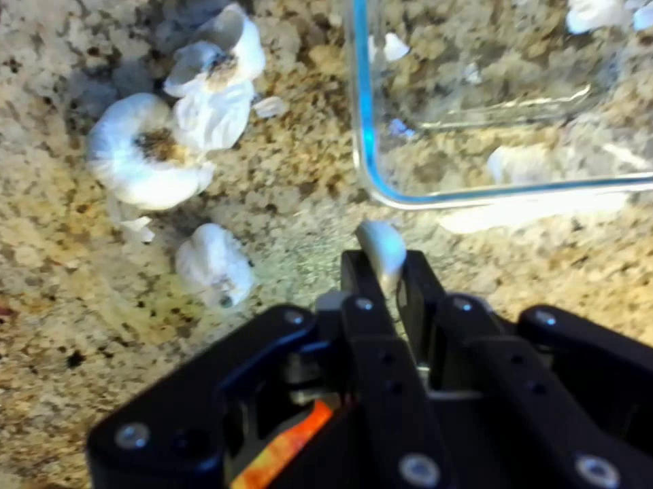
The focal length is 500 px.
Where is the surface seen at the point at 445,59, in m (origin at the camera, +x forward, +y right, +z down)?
(0.271, 0.063, -0.099)

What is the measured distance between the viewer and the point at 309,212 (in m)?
0.31

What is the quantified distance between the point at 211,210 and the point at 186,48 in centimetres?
9.8

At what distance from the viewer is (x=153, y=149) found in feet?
0.82

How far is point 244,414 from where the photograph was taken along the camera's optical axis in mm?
103

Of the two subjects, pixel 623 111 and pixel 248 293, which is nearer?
pixel 623 111

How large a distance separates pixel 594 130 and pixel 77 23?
0.948 ft

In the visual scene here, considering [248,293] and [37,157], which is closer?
[37,157]

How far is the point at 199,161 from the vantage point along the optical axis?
0.27 metres

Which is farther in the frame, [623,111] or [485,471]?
[623,111]

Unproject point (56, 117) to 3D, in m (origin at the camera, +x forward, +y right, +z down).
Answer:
(0.279, -0.156, -0.073)

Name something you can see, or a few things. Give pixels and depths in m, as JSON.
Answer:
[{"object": "garlic bulbs", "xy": [116, 142], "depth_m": 0.245}, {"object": "bowl", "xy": [364, 102], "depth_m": 0.280}]

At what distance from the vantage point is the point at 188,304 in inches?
13.38

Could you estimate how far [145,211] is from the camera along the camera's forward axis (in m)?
0.30

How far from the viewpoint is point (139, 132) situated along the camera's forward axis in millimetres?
250

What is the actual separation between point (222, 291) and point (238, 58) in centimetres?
12.8

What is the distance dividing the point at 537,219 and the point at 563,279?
50 mm

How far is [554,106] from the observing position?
285 millimetres
